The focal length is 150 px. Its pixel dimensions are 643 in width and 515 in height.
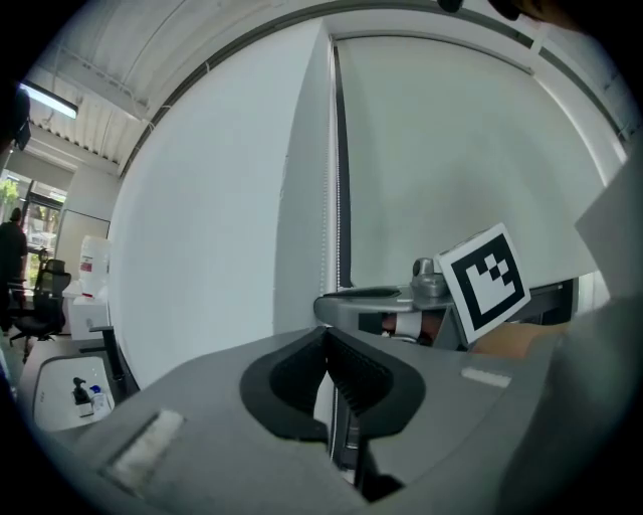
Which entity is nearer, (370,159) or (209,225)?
(209,225)

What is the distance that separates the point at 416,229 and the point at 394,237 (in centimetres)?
4.3

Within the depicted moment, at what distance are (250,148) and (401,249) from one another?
0.263m

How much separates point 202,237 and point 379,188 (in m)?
0.290

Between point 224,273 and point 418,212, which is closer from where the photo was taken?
point 224,273

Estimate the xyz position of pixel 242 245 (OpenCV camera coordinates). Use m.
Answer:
(-0.064, -0.008, 0.113)

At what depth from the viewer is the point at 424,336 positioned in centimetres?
10.9

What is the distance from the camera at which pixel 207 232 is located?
0.125 metres

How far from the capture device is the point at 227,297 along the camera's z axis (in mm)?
111

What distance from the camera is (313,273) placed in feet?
0.574

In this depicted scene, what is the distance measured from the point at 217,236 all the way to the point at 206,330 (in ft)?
0.291

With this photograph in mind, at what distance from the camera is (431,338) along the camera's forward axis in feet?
0.338

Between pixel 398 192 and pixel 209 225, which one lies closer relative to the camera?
pixel 209 225

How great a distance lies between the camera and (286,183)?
0.119m

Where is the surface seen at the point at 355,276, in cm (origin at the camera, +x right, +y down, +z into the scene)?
(5.7, 3.6, 26.0)

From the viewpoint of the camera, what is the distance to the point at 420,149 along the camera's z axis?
0.252 m

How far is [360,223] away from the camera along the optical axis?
27.0 cm

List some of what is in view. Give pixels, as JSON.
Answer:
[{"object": "bead chain", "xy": [339, 220]}]
